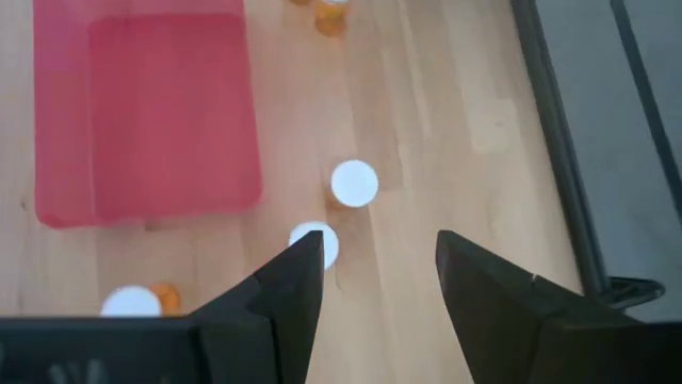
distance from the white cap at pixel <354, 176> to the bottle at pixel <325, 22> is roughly 7.9 inches
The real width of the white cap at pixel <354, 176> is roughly 1.8 inches.
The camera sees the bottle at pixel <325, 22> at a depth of 15.8 inches.
